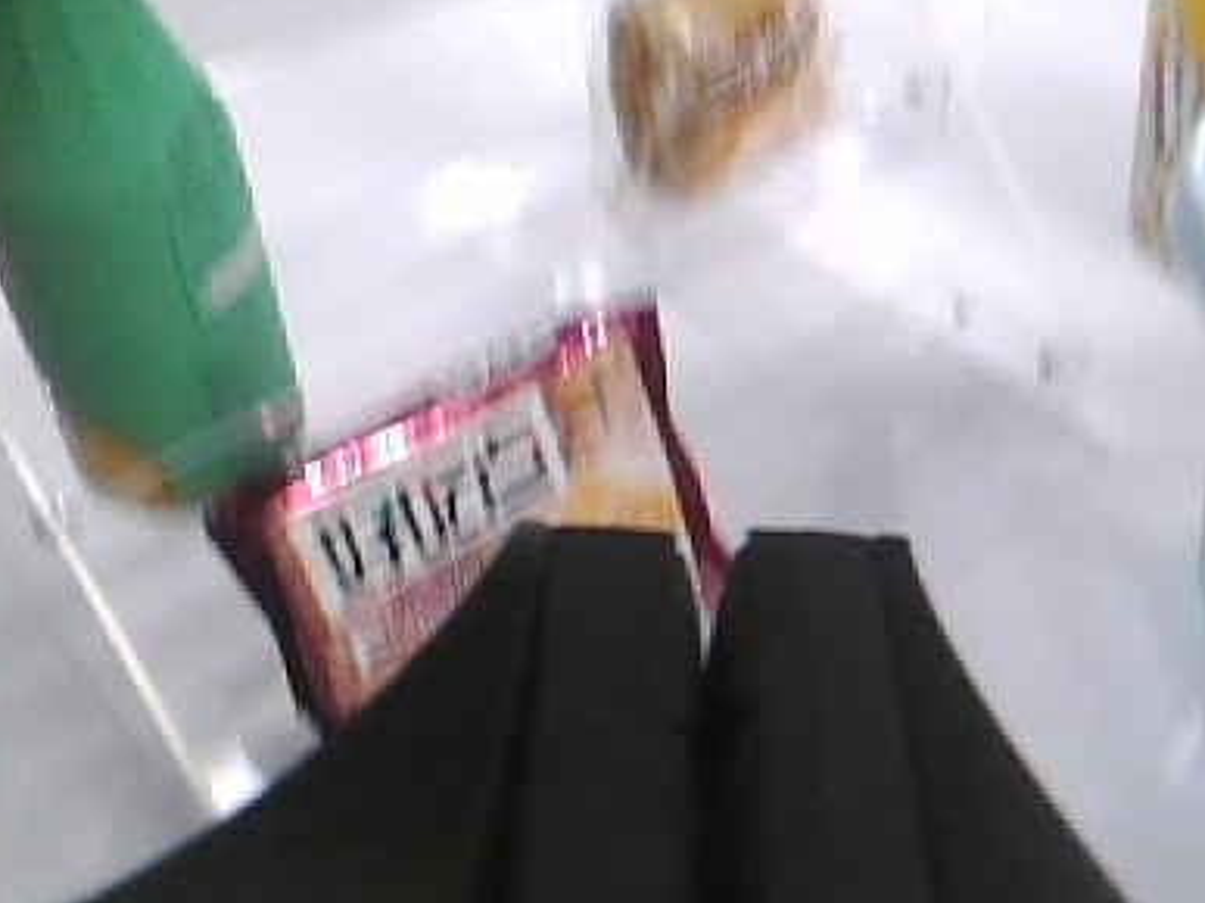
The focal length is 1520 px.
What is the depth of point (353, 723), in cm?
8.6
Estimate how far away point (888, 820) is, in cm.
8.2
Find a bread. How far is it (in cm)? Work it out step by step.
Location: (714, 48)
Endpoints: (611, 95), (818, 50)
Size in the image = √((818 − 611)² + (95 − 50)²) = 212 px
Actual size ≈ 7.3 cm
Distance = focal length × actual size / size in the image = 1520 × 7.3 / 212 = 52.3 cm
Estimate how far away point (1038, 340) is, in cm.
63.8
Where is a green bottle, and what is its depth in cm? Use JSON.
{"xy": [104, 182], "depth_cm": 36.3}
